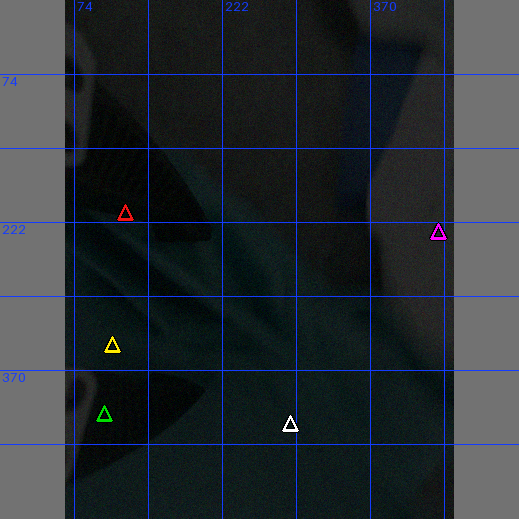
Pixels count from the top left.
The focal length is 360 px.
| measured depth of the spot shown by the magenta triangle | 11 centimeters |
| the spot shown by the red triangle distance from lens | 10 centimeters |
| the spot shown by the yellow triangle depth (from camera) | 13 centimeters |
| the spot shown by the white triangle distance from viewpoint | 12 centimeters |
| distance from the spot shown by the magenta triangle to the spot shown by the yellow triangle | 12 centimeters |
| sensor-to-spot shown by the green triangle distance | 8 centimeters |
